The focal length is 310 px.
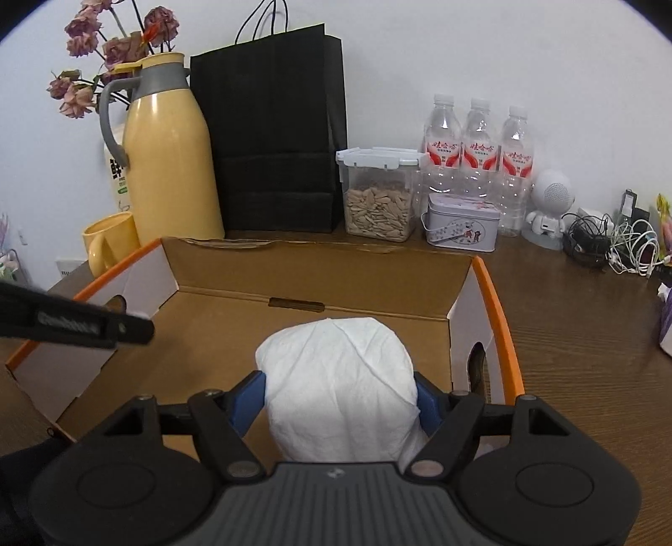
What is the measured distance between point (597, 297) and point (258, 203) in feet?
1.737

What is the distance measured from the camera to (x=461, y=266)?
0.247 metres

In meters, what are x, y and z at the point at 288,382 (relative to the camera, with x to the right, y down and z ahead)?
(-0.020, 0.033, 0.127)

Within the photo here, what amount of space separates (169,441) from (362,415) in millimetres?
137

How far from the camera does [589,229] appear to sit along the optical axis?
1.312 ft

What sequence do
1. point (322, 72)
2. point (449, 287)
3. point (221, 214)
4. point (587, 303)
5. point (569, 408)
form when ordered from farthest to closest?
point (221, 214)
point (322, 72)
point (587, 303)
point (449, 287)
point (569, 408)

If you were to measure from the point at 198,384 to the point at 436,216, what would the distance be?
359mm

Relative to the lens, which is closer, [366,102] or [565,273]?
[565,273]

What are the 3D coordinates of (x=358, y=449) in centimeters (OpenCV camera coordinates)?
(0.8, 5.9, 11.6)

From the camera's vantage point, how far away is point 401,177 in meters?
0.386

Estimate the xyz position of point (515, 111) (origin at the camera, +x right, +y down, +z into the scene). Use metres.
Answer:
(0.288, -0.309, 0.371)

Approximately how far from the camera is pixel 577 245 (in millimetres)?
419

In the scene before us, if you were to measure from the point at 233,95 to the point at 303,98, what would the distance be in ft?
0.412

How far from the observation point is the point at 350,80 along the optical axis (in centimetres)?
43.6

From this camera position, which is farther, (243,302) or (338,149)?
(338,149)

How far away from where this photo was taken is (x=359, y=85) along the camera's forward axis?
43.8 centimetres

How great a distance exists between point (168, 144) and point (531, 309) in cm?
48.5

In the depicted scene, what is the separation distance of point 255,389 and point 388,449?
5.8 centimetres

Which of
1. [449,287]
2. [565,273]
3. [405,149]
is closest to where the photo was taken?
[449,287]

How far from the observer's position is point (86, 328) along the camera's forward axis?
10.4 centimetres

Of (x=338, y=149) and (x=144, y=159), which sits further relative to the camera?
(x=338, y=149)

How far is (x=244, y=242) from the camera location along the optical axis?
0.942ft

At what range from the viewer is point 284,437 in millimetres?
120
